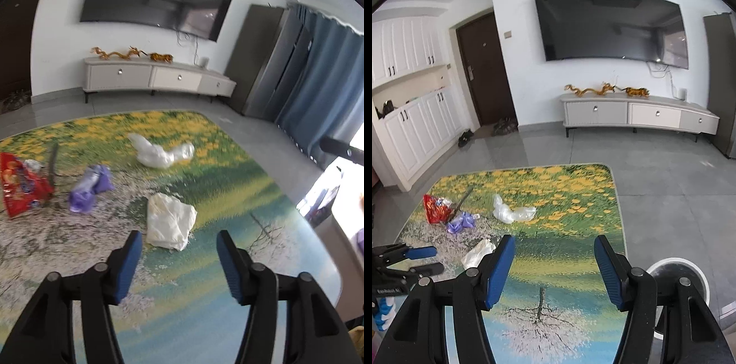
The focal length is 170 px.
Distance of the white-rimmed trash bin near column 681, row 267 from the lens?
0.37 metres

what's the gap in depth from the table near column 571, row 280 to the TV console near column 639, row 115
1.23 metres

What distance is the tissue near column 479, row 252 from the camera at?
0.28 metres

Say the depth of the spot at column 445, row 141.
2.14 metres

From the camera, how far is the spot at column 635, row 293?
0.06 metres

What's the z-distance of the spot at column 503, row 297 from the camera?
0.22 metres

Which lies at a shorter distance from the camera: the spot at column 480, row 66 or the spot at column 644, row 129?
the spot at column 644, row 129

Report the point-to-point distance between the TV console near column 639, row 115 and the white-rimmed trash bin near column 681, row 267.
1.49 metres

